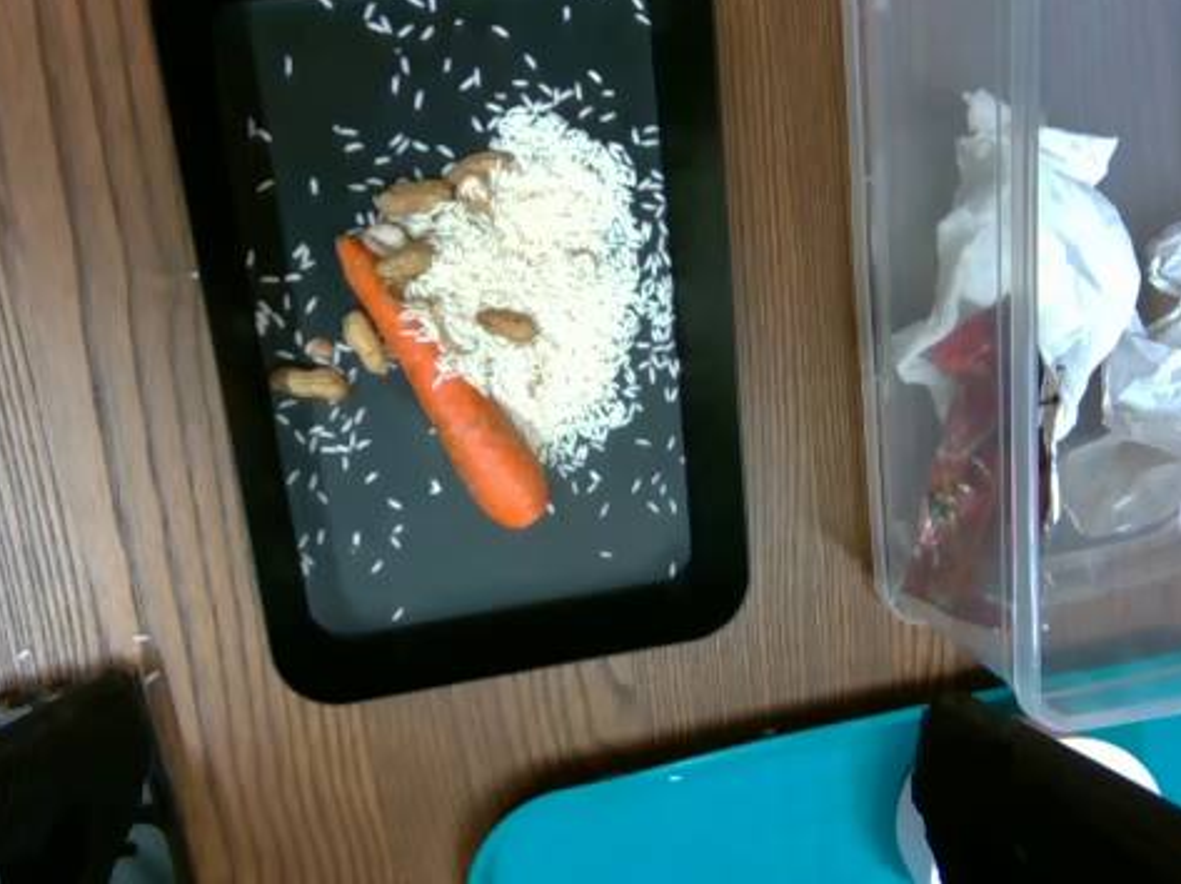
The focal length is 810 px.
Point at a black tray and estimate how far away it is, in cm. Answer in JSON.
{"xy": [490, 600], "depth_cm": 34.5}
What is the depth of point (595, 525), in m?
0.346
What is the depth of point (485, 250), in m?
0.302
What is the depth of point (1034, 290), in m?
0.250
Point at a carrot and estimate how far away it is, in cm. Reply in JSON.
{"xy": [495, 463], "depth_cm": 31.1}
